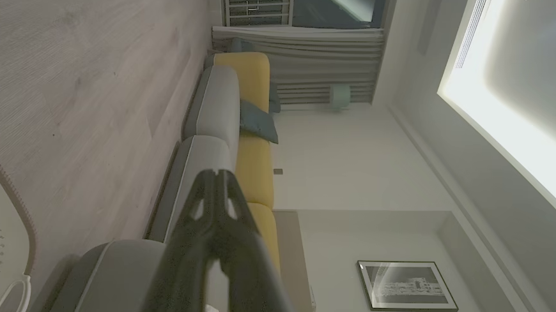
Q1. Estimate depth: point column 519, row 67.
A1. approximately 3.31 m

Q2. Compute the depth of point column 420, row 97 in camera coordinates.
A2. approximately 4.42 m

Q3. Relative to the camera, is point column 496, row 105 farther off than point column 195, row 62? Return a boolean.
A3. true

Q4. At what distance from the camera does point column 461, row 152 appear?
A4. approximately 3.70 m

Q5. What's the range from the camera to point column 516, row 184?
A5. approximately 3.05 m

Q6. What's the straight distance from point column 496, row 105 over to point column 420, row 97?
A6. approximately 0.96 m

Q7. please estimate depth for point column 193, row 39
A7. approximately 2.68 m

